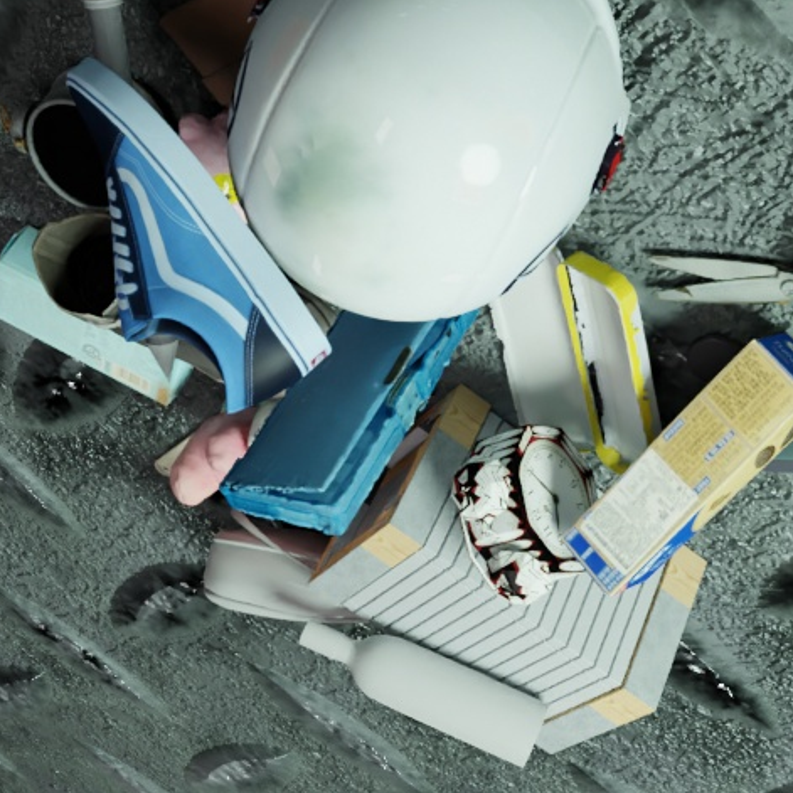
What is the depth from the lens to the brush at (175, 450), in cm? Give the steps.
Opposite edges: (153, 467), (269, 415)
True size parallel to the image plane ~ 11.3 cm
Size in pixels = sqrt((269 - 153)**2 + (467 - 415)**2) = 127 px
Focal length ~ 1540 px
Distance = focal length * true size / size in pixels = 1540 * 11.3 / 127 = 137.0 cm
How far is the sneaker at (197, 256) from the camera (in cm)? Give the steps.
Opposite edges: (70, 68), (301, 378)
True size parallel to the image plane ~ 23.6 cm
Size in pixels = sqrt((301 - 70)**2 + (378 - 68)**2) = 387 px
Distance = focal length * true size / size in pixels = 1540 * 23.6 / 387 = 93.9 cm
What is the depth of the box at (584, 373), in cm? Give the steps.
Opposite edges: (554, 249), (603, 464)
True size parallel to the image plane ~ 15.6 cm
Size in pixels = sqrt((603 - 554)**2 + (464 - 249)**2) = 221 px
Distance = focal length * true size / size in pixels = 1540 * 15.6 / 221 = 108.7 cm
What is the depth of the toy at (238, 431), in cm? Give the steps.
Opposite edges: (168, 482), (422, 427)
True size parallel to the image plane ~ 20.8 cm
Size in pixels = sqrt((422 - 168)**2 + (482 - 427)**2) = 260 px
Distance = focal length * true size / size in pixels = 1540 * 20.8 / 260 = 123.2 cm
